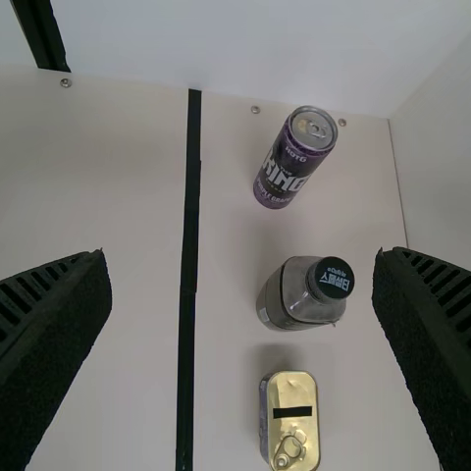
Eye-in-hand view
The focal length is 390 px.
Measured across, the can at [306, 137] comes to 0.051 m.
